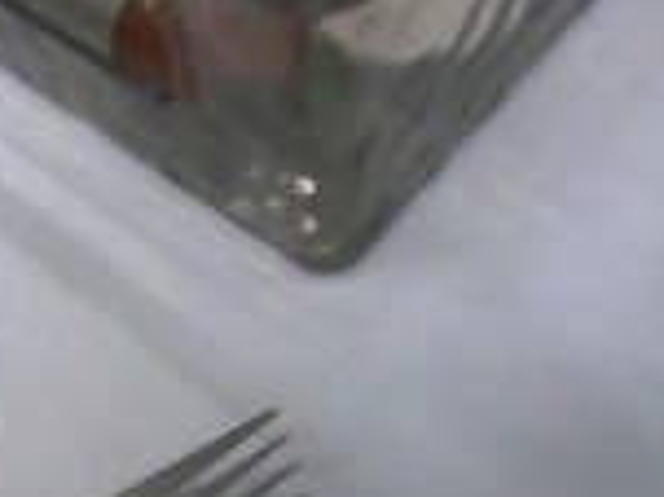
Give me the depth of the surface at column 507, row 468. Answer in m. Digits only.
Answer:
0.178
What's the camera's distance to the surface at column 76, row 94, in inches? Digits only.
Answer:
8.5
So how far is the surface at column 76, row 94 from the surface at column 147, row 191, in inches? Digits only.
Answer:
1.1
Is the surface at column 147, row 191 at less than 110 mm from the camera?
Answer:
nope
